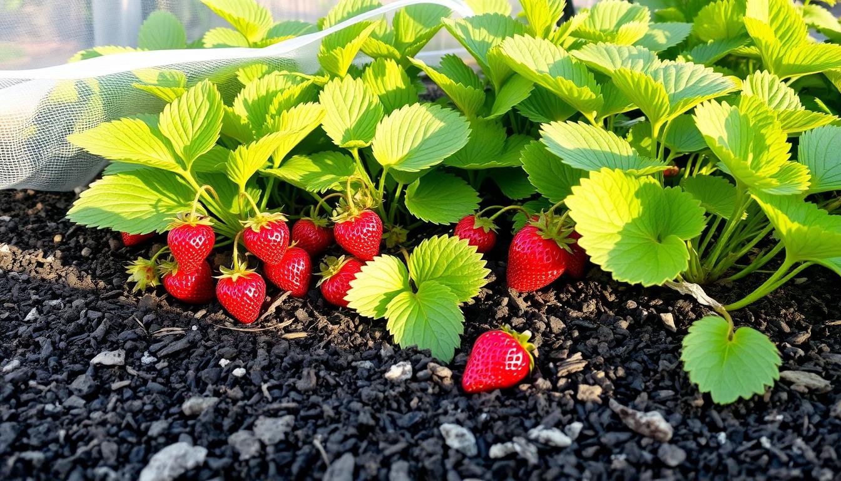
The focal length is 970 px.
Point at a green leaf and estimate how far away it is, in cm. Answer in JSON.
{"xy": [635, 226], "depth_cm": 46.7}
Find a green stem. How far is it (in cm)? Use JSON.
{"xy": [769, 284], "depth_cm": 48.9}
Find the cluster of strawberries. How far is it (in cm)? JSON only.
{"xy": [266, 249], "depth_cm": 51.5}
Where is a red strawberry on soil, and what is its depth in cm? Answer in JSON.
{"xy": [538, 253], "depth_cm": 50.1}
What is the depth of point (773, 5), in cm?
59.5
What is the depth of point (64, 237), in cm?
61.8
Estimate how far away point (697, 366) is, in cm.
44.3
